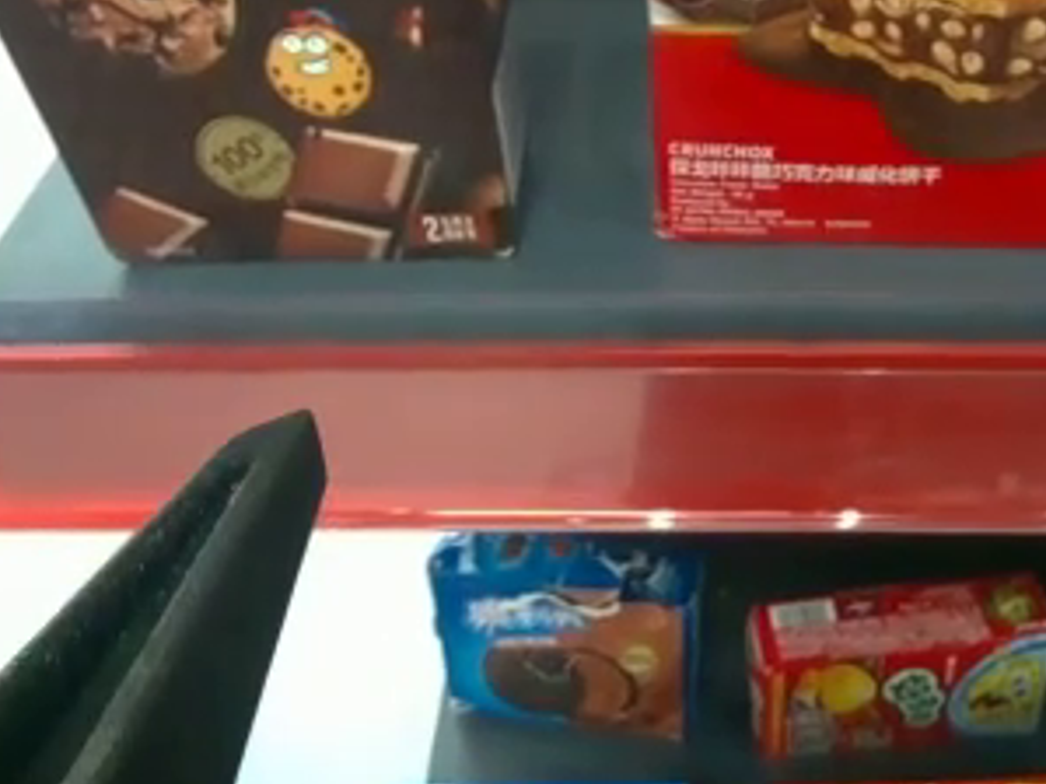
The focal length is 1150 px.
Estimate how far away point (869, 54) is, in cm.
20.0
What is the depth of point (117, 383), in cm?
22.5
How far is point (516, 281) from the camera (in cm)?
22.6
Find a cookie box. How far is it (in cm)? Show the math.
Pixel: (239, 61)
Opposite edges: (22, 75), (495, 75)
Size in the image = 495 - 22 = 473 px
True size ≈ 8.4 cm
Depth = focal length × true size / size in the image = 1150 × 8.4 / 473 = 20.4 cm
